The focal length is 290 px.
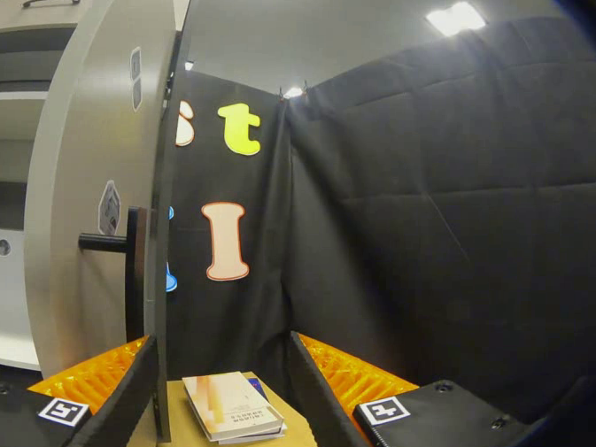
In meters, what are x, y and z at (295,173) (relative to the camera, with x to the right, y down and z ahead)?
(-0.006, -0.224, 1.101)

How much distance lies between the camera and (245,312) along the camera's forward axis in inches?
37.54

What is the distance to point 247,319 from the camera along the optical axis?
0.952m

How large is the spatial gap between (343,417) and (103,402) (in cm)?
8.5

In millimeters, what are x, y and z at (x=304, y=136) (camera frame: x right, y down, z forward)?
(39, -389, 1084)

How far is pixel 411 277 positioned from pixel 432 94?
597 millimetres

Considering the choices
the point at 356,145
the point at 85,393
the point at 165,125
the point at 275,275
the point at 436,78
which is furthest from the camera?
the point at 275,275

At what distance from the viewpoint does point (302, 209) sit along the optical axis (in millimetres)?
1050

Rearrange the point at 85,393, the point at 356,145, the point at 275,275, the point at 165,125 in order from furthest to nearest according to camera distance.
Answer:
the point at 275,275, the point at 356,145, the point at 165,125, the point at 85,393

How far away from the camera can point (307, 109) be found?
108.1 cm

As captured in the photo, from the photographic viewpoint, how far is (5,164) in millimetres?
368

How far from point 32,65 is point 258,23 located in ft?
4.006

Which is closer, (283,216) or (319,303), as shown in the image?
(319,303)

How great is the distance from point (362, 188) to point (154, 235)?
0.705 m

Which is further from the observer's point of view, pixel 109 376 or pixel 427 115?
pixel 427 115

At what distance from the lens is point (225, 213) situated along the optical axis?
924mm

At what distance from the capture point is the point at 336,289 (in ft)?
2.959

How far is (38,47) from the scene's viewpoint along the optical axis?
261 millimetres

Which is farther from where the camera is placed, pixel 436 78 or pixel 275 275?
pixel 275 275

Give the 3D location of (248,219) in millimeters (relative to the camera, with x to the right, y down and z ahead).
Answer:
(-176, -18, 997)

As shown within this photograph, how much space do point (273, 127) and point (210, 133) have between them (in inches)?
12.27

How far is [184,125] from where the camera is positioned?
2.836 feet

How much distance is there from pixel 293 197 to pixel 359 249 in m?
0.367
